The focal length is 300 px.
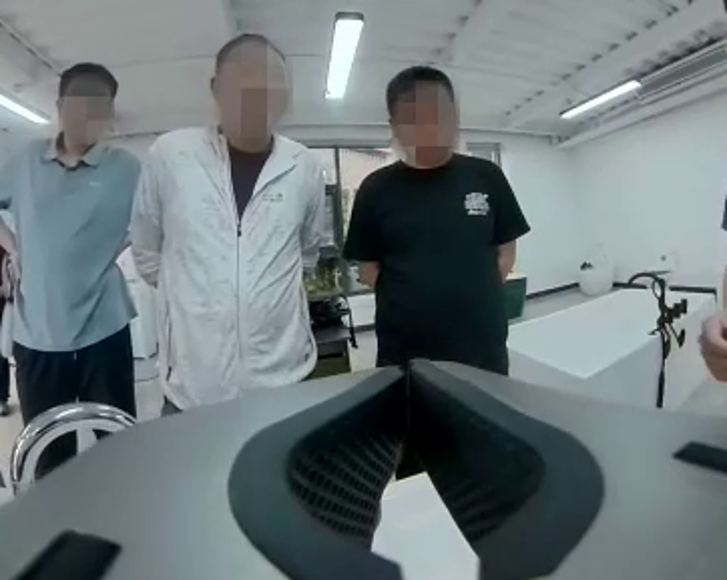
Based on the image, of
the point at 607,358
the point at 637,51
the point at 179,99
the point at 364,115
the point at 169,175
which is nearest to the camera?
the point at 169,175

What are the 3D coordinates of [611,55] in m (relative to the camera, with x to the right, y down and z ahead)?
(2.364, -2.129, 1.734)

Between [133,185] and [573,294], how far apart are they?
4923mm

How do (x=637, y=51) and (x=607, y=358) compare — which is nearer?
(x=607, y=358)

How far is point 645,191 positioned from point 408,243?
4163 mm

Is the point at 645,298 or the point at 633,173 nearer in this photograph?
the point at 645,298

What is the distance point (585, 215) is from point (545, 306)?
172.0 centimetres

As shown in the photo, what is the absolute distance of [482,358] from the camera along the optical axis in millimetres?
776

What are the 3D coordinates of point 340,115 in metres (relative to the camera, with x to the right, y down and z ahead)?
(-0.320, -2.076, 3.235)

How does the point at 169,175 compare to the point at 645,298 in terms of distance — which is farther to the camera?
the point at 645,298

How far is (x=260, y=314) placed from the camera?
68.7 centimetres

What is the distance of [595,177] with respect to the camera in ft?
11.334

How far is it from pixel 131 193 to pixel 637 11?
3.489 meters

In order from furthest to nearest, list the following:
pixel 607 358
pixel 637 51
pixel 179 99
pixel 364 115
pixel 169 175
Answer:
pixel 364 115 > pixel 179 99 > pixel 637 51 > pixel 607 358 > pixel 169 175

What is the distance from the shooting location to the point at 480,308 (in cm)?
75.3

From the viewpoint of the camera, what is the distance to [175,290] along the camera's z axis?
2.098 feet

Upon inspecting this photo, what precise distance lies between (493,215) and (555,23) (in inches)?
92.33

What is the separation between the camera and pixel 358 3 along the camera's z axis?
145.4cm

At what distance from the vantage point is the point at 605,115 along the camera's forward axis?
2801 millimetres

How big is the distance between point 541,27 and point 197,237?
9.243 ft

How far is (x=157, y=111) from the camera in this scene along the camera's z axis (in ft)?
8.697

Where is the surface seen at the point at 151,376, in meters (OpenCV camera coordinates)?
(-2.022, 0.900, 2.705)

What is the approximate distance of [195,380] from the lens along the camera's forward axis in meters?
0.647
